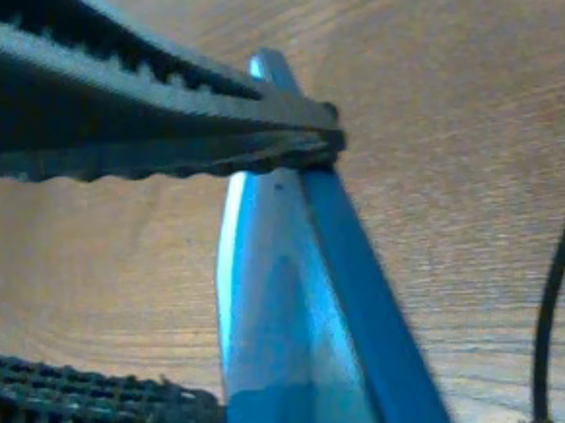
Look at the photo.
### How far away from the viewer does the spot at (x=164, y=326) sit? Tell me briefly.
The spot at (x=164, y=326) has a depth from the camera of 0.395 m.

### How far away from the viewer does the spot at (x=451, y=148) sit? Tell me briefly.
The spot at (x=451, y=148) has a depth from the camera of 0.232 m.

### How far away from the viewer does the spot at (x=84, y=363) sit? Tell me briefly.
The spot at (x=84, y=363) has a depth from the camera of 0.488 m.

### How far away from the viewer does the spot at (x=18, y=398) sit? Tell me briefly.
The spot at (x=18, y=398) has a depth from the camera of 0.150 m.

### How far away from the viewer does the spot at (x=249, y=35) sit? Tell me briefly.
The spot at (x=249, y=35) has a depth from the camera of 0.354 m.

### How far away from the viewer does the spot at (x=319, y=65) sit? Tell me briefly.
The spot at (x=319, y=65) has a depth from the camera of 0.301 m.

